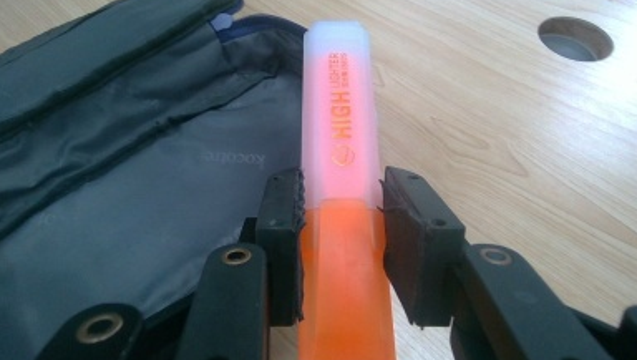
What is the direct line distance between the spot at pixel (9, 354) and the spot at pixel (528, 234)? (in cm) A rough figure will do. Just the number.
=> 24
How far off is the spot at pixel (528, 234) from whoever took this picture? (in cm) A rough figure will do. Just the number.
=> 18
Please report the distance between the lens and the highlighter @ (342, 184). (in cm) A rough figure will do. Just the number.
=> 9
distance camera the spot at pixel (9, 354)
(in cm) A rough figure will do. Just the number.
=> 14
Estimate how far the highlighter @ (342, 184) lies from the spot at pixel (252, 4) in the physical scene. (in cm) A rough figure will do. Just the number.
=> 24
